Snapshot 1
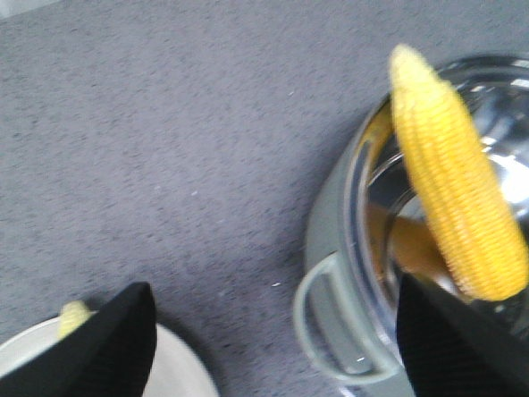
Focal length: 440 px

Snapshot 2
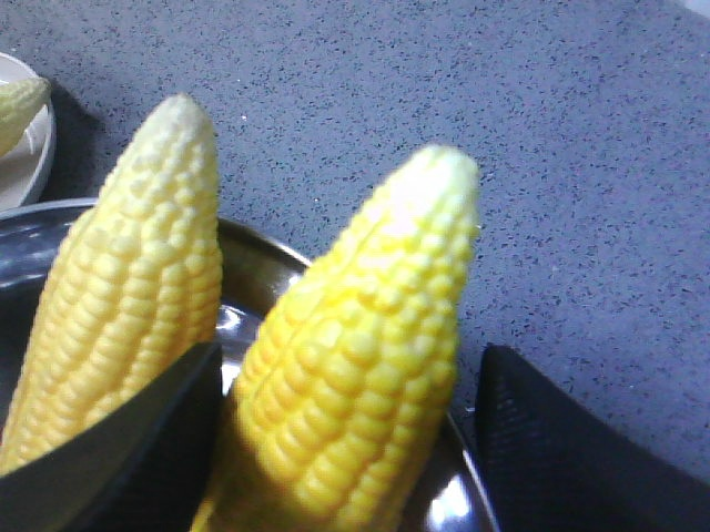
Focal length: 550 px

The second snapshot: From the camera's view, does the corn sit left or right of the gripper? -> Left.
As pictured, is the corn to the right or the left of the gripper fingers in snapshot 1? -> Right.
